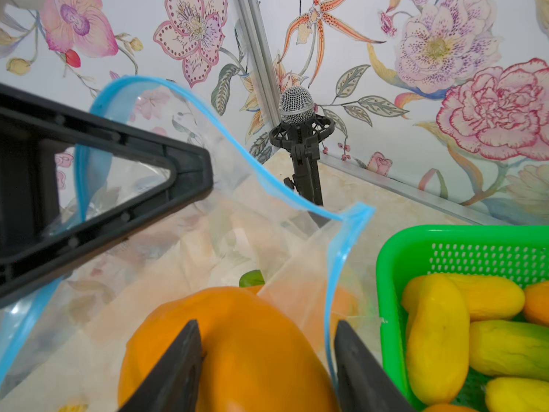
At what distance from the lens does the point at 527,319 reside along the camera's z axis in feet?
0.91

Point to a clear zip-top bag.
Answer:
(194,234)

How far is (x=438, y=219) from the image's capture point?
0.41m

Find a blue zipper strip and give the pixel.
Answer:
(232, 138)

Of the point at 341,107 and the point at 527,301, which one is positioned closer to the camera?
the point at 527,301

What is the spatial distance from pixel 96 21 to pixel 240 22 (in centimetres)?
26.3

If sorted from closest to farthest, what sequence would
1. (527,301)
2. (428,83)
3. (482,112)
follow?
(527,301)
(482,112)
(428,83)

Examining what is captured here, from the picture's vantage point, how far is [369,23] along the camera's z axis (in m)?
0.36

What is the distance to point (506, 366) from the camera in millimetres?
249

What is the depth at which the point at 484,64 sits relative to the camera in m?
0.30

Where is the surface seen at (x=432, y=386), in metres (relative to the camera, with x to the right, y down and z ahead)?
(0.154, 0.163, 0.249)

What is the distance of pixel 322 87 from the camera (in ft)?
1.63

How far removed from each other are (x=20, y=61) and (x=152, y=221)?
1.417 ft

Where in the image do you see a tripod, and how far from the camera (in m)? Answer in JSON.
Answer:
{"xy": [306, 162], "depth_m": 0.315}

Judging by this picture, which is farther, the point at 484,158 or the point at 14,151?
the point at 484,158

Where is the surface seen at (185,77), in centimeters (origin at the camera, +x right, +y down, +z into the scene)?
(-17.7, -23.6, 47.9)

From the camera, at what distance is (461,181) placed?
41.3 cm

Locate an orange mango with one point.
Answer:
(251, 367)

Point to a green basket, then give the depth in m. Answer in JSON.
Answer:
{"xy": [386, 271], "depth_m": 0.283}

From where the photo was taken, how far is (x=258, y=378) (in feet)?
0.26

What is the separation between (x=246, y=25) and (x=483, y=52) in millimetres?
417

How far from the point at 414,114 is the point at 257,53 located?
0.34 meters
